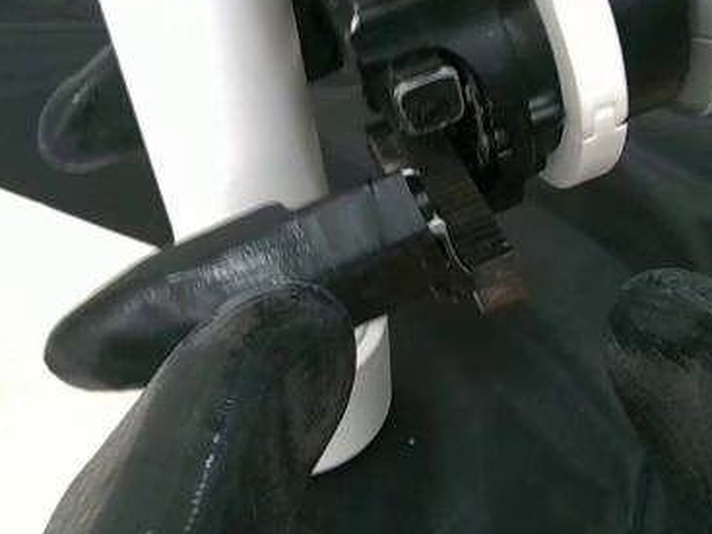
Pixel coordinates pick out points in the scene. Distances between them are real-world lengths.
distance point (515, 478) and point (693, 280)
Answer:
As the crow flies, point (515, 478) to point (693, 280) is 16 cm.
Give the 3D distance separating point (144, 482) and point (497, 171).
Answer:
The actual distance between point (144, 482) and point (497, 171) is close to 11 cm.
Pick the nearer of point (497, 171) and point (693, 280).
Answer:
Comparing point (497, 171) and point (693, 280), the smaller distance from the camera belongs to point (693, 280).
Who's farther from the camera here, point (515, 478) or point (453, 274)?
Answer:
Of point (515, 478) and point (453, 274), the one sitting further away is point (515, 478).
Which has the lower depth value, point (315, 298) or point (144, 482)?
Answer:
When point (315, 298) and point (144, 482) are compared by distance to the camera, the closer is point (144, 482).
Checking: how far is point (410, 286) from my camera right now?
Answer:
The z-distance from the camera to point (410, 286) is 15 cm.
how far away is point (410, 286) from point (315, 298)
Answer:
A straight line from point (315, 298) to point (410, 286) would be 5 cm long.
